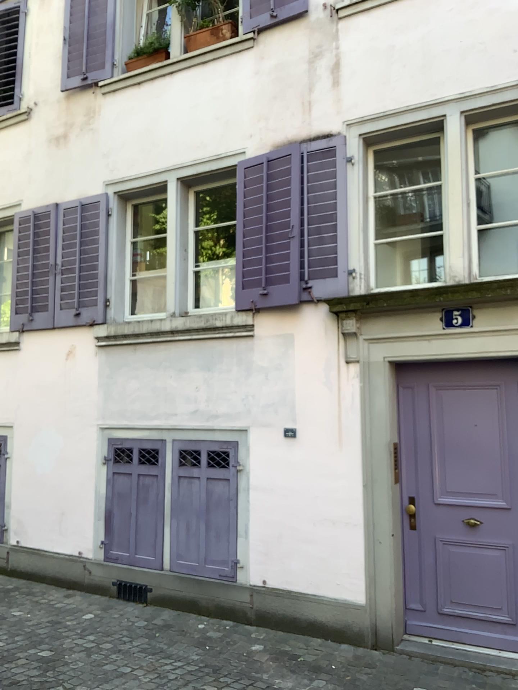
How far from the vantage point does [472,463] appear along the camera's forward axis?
4.26m

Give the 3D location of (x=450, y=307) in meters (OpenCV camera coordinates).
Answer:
(1.40, -0.26, 4.26)

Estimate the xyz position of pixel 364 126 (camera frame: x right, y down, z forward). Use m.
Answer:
(0.84, -1.76, 4.70)

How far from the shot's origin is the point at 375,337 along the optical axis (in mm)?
4465

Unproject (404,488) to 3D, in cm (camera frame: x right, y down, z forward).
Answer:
(110, 111, 443)

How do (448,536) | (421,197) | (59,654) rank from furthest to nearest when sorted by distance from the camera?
(421,197), (448,536), (59,654)

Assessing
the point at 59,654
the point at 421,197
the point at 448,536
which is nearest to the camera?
the point at 59,654

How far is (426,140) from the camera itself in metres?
4.56

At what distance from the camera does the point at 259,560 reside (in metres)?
4.76

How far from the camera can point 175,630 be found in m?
4.56

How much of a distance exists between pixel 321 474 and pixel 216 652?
4.86 ft

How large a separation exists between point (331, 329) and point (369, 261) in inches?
24.4

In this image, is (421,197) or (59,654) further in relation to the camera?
(421,197)

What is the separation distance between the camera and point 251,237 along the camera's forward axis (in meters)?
4.93

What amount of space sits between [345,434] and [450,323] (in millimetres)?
1144

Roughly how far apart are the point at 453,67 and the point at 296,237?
1726 millimetres

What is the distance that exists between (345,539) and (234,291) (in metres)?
2.20

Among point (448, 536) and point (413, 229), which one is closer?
point (448, 536)

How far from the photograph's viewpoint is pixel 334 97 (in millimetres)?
4832

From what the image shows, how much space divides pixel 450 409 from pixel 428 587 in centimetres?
133

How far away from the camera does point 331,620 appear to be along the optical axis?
438 cm

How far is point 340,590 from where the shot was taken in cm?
437
